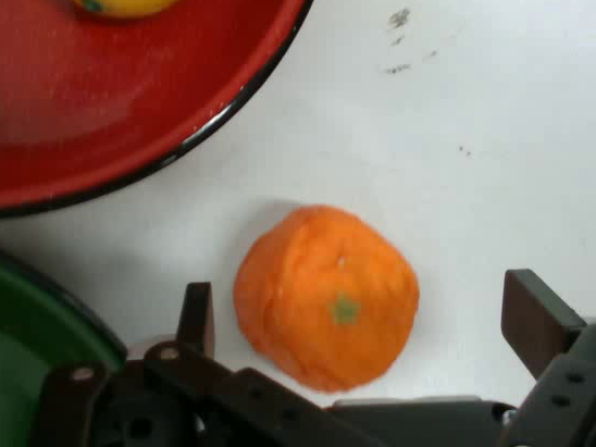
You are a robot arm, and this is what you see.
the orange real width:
6.4 cm
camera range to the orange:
21.6 cm
